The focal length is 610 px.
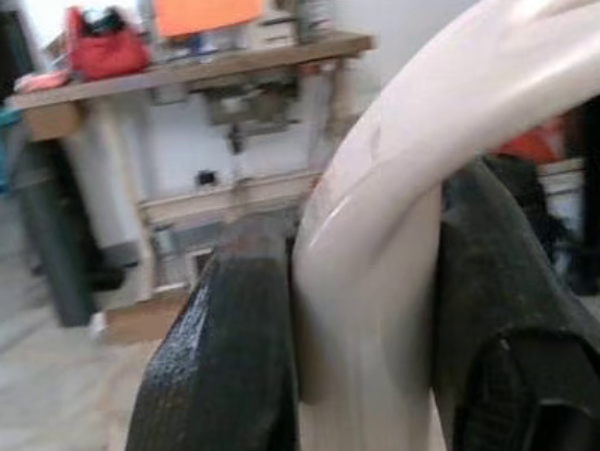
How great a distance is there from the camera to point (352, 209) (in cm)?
6.6

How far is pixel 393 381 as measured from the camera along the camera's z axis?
81 mm

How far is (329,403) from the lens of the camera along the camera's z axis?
8.5cm

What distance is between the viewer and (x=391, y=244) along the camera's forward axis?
0.07 m

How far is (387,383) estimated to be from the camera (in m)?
0.08

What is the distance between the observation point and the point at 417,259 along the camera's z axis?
0.07m

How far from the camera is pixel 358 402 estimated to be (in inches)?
3.30
